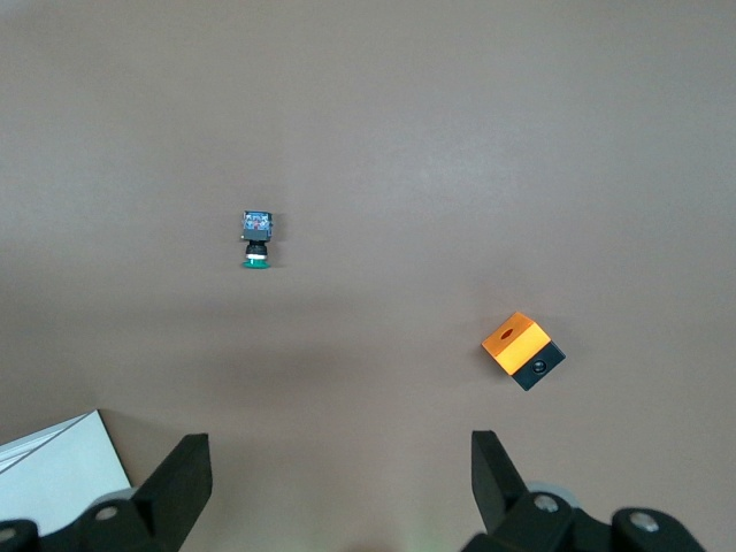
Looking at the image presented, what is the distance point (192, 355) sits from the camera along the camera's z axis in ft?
2.170

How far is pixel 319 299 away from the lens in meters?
0.651

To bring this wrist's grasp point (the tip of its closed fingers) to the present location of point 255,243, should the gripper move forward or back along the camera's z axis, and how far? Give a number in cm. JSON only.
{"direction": "forward", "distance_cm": 45.8}

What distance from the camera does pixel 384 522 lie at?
0.697 metres

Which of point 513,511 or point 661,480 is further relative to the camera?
point 661,480

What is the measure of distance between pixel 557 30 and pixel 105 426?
87.2 centimetres

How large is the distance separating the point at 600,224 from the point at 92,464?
797 mm

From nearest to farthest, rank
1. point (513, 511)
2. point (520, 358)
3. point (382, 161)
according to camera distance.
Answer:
1. point (513, 511)
2. point (520, 358)
3. point (382, 161)

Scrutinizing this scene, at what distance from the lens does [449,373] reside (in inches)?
26.18

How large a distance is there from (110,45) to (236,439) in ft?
1.943

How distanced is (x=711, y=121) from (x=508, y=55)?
0.981 feet

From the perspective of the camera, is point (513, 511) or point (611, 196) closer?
point (513, 511)

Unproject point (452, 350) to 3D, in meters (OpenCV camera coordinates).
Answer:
(0.121, 0.107, 0.660)

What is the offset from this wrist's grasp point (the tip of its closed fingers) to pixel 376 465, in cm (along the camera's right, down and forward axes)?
(2.0, 22.9, 52.0)

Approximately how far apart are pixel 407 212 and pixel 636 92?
1.172 ft

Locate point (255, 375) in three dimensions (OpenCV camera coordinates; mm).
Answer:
(-172, 146, 665)

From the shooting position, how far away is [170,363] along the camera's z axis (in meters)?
0.663

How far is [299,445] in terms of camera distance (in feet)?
2.229

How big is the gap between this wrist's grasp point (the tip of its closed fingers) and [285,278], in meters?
0.500

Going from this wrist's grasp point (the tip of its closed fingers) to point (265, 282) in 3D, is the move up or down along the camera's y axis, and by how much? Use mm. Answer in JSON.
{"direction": "up", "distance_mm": 53}

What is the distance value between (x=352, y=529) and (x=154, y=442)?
0.337 m

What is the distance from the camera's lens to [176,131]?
621 millimetres

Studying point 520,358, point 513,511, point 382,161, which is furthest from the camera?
point 382,161

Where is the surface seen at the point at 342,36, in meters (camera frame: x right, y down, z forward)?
(-0.039, -0.330, 0.604)

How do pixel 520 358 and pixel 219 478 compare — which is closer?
pixel 520 358

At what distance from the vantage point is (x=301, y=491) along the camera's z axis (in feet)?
2.261

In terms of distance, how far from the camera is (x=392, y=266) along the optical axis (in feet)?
2.116
